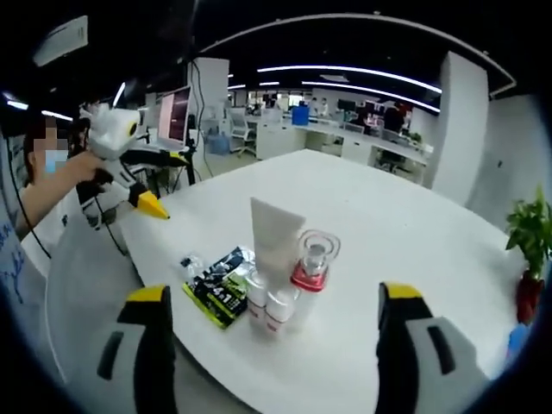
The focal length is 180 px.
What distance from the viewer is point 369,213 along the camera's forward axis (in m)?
0.524

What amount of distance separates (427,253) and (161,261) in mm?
661

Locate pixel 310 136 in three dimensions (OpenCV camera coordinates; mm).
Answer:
(639, -1238, 3049)

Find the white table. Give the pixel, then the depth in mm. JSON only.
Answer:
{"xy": [414, 233], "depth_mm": 438}

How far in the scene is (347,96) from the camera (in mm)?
4299

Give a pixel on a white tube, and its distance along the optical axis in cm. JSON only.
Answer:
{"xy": [276, 237], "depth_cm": 17.8}

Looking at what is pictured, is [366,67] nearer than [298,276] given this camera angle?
No

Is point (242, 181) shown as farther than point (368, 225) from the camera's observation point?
Yes

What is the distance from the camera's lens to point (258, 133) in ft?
9.943

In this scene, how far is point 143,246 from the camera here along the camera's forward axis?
0.341 metres

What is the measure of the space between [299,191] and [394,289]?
0.555 metres

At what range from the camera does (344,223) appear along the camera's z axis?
1.551ft

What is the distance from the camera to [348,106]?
425.3cm

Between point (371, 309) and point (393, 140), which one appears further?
point (393, 140)

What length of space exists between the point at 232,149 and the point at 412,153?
330.3 centimetres

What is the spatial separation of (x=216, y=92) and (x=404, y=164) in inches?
174.33

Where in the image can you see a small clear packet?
(191, 264)

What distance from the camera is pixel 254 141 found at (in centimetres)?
341.3

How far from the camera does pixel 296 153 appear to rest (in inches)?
43.26

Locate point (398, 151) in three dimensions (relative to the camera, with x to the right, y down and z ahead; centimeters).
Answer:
(166.5, -73.8, 197.4)
